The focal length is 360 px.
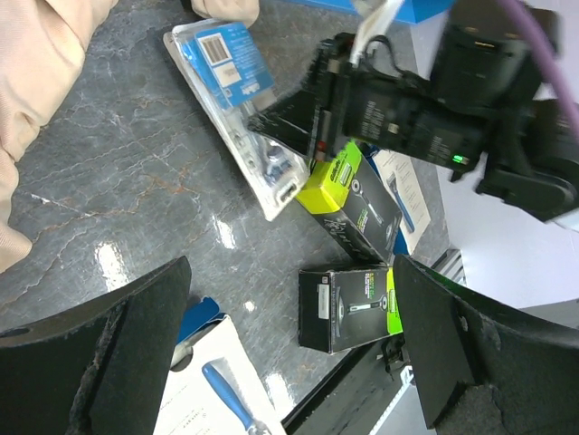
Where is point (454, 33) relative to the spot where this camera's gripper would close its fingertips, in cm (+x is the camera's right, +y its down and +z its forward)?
(9.7, -12.9, 6.1)

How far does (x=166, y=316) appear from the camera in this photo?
121mm

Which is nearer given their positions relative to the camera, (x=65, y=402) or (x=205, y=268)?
(x=65, y=402)

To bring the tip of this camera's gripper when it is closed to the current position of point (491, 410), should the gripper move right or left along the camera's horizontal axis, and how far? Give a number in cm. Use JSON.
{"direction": "right", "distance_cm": 4.4}

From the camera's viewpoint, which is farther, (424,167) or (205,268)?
(424,167)

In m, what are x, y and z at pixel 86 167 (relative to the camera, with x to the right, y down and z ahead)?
(-0.170, -0.042, 0.286)

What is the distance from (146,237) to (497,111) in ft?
0.97

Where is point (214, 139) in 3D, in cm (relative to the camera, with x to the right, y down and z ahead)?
(-8.5, -8.5, 37.7)

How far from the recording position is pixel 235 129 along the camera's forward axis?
0.34m

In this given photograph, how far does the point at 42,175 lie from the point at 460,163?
0.32m

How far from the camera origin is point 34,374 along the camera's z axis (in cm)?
6.1

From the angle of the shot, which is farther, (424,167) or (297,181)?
(424,167)

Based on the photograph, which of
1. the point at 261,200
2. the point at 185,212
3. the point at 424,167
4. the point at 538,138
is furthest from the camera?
the point at 424,167

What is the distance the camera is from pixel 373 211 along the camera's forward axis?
0.50 m

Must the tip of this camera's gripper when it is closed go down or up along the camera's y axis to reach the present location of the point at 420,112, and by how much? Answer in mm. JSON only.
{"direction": "up", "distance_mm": 100}

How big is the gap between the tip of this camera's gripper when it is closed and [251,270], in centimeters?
26.0

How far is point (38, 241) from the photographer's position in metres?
0.26

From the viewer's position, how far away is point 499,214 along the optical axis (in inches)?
30.50

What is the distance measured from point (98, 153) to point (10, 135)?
7.0cm

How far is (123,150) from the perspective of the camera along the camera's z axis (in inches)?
12.13

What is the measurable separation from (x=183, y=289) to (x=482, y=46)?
21.1cm

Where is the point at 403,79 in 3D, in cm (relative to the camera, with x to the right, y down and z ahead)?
(8.5, -10.9, 27.5)

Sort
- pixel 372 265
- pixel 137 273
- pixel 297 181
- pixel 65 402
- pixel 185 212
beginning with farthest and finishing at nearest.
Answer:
1. pixel 372 265
2. pixel 297 181
3. pixel 185 212
4. pixel 137 273
5. pixel 65 402

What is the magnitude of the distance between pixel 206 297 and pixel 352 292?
0.20 m

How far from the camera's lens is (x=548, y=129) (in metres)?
0.25

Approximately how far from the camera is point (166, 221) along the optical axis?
33.4 cm

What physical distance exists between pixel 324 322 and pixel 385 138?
234 millimetres
